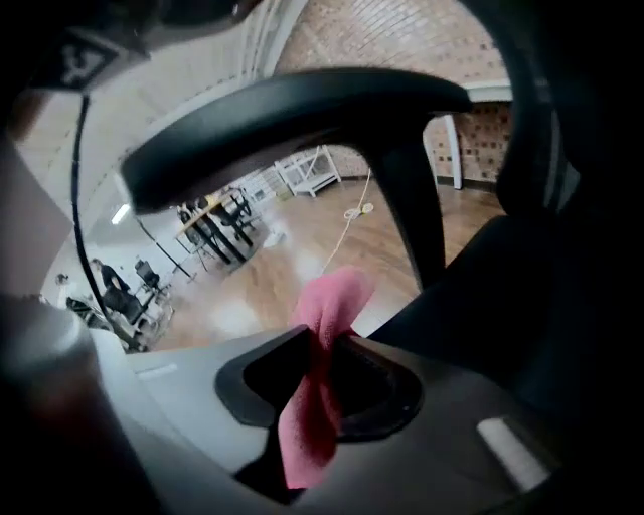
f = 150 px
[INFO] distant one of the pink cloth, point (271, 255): Point (271, 255).
